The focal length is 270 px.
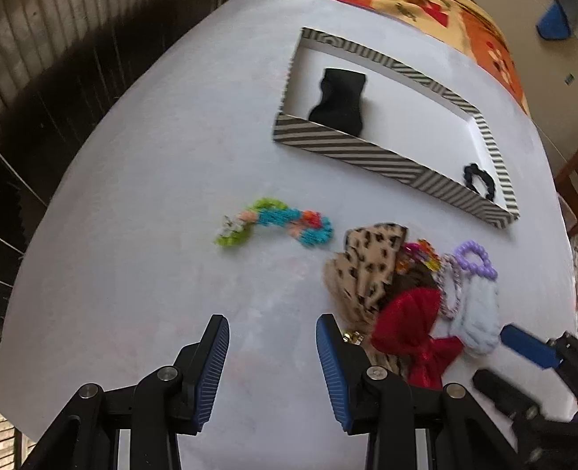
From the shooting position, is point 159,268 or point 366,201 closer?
point 159,268

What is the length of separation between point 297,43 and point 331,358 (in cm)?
34.1

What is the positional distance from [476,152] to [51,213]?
0.56m

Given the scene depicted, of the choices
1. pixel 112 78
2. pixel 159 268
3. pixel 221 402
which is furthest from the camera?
pixel 112 78

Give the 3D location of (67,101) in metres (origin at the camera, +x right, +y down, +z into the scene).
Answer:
(-0.289, -0.186, 0.238)

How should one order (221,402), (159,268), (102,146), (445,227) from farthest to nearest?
(445,227)
(102,146)
(159,268)
(221,402)

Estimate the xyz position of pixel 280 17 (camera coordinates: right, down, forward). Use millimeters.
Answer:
(-8, -371, 355)

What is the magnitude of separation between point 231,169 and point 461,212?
0.26 metres

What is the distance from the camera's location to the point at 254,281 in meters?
0.19

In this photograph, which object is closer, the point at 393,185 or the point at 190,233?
the point at 190,233

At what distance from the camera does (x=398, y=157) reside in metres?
0.23

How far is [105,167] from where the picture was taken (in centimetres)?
19.6

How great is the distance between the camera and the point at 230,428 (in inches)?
5.76

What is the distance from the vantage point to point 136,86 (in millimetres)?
239

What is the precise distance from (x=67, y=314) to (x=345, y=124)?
29.3 cm

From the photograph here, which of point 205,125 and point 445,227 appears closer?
point 205,125

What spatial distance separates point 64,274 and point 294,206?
196 mm

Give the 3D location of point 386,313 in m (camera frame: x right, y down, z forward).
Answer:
(0.065, 0.050, 0.165)

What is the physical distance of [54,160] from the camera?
256mm

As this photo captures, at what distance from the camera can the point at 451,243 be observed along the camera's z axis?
0.26m

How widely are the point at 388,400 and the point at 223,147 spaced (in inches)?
8.91

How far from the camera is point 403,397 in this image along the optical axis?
63 millimetres

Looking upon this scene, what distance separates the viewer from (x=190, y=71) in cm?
26.5
